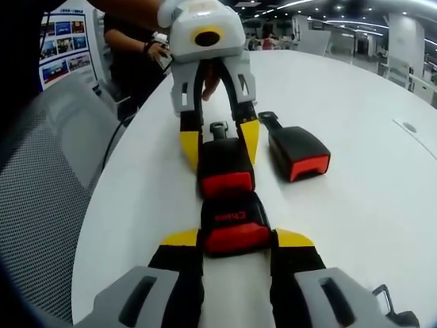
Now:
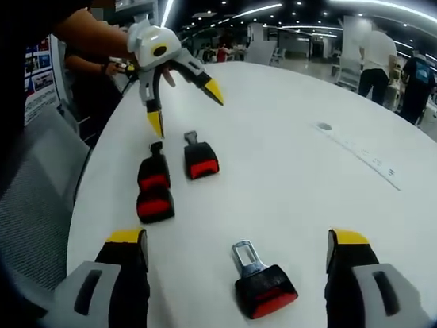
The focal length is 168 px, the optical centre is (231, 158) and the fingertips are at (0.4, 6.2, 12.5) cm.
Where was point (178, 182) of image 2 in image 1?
[264, 183]
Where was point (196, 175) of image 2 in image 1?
[295, 175]
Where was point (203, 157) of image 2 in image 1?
[310, 151]
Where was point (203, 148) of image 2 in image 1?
[304, 136]
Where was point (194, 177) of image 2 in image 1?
[293, 178]
